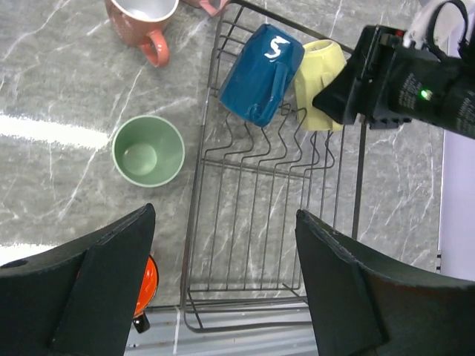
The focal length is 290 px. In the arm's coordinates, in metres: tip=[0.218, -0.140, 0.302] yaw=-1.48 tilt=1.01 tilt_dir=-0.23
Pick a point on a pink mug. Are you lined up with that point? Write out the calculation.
Pink mug: at (217, 11)
Spot straight below the gripper: (139, 201)
Gap right in the picture: about 0.081 m
Gap up in the picture: about 0.256 m
Picture right, in the arm's axes = (cos(yaw), sin(yaw)) = (cos(-1.48), sin(-1.48)) = (0.091, -0.996)
Picture up, in the arm's axes = (-sin(yaw), cos(yaw)) = (0.996, 0.091)
Move = gap right * picture right + gap up * picture up = 0.081 * (0.091, -0.996) + 0.256 * (0.996, 0.091) = (0.262, -0.057) m
Goal = tip + move = (0.218, -0.140) + (0.262, -0.057) = (0.480, -0.197) m
Length of the move = sqrt(0.262^2 + (-0.057)^2) = 0.268 m
Lined up (within 0.02 m)? 0.268 >= 0.02, so no
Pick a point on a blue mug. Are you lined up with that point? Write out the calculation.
Blue mug: at (263, 72)
Spot straight below the gripper: (139, 201)
Gap right in the picture: about 0.120 m
Gap up in the picture: about 0.159 m
Picture right, in the arm's axes = (cos(yaw), sin(yaw)) = (cos(-1.48), sin(-1.48)) = (0.091, -0.996)
Picture up, in the arm's axes = (-sin(yaw), cos(yaw)) = (0.996, 0.091)
Move = gap right * picture right + gap up * picture up = 0.120 * (0.091, -0.996) + 0.159 * (0.996, 0.091) = (0.169, -0.105) m
Goal = tip + move = (0.218, -0.140) + (0.169, -0.105) = (0.387, -0.245) m
Length of the move = sqrt(0.169^2 + (-0.105)^2) = 0.199 m
Lined up (within 0.02 m)? 0.199 >= 0.02, so no
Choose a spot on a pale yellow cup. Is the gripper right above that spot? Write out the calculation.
Pale yellow cup: at (323, 62)
Spot straight below the gripper: (139, 201)
Gap right in the picture: about 0.208 m
Gap up in the picture: about 0.186 m
Picture right, in the arm's axes = (cos(yaw), sin(yaw)) = (cos(-1.48), sin(-1.48)) = (0.091, -0.996)
Picture up, in the arm's axes = (-sin(yaw), cos(yaw)) = (0.996, 0.091)
Move = gap right * picture right + gap up * picture up = 0.208 * (0.091, -0.996) + 0.186 * (0.996, 0.091) = (0.204, -0.190) m
Goal = tip + move = (0.218, -0.140) + (0.204, -0.190) = (0.422, -0.330) m
Length of the move = sqrt(0.204^2 + (-0.190)^2) = 0.279 m
Lined up (within 0.02 m)? 0.279 >= 0.02, so no
